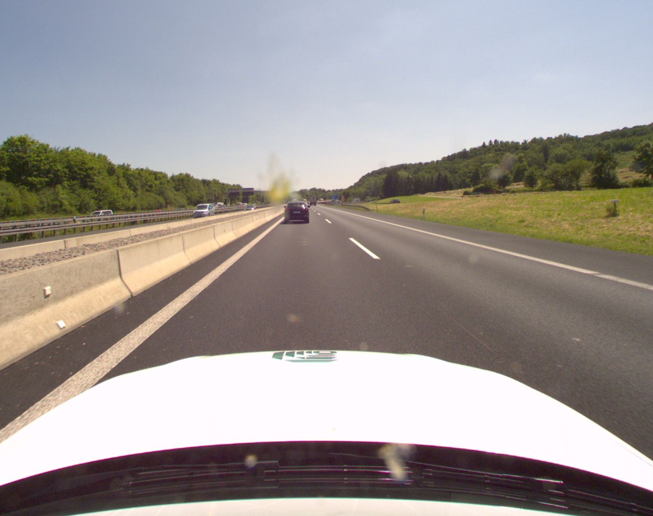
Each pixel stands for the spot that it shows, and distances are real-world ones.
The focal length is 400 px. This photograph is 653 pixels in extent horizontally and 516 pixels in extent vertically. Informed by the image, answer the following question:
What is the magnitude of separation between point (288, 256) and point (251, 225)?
11673 mm

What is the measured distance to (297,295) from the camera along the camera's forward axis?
21.5ft

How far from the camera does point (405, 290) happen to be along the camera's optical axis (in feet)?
22.8

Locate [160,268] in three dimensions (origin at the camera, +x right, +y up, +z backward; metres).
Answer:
(-3.43, -0.20, -8.00)

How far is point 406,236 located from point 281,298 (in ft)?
37.3

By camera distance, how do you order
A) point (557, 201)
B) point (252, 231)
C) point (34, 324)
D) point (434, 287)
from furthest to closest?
point (557, 201) > point (252, 231) > point (434, 287) > point (34, 324)

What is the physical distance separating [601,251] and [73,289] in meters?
12.6

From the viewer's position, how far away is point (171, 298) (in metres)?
6.41

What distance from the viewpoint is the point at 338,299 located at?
644 cm

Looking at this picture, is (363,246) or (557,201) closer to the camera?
(363,246)

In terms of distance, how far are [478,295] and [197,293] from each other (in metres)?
4.56

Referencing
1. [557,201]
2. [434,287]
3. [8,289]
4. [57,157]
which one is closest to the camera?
[8,289]

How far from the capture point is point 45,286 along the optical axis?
450 cm

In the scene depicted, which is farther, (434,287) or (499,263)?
(499,263)

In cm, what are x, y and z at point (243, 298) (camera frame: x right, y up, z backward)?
(-135, -61, -636)

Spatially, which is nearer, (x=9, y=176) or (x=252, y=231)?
(x=252, y=231)

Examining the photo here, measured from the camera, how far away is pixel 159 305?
235 inches

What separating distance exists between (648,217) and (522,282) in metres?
13.8

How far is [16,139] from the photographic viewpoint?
59.3m

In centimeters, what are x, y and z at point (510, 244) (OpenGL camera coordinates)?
(594, 50, -1351)

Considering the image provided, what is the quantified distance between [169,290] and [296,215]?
20.0m

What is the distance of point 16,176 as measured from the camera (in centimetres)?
5949

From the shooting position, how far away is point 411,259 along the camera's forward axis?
1061 centimetres
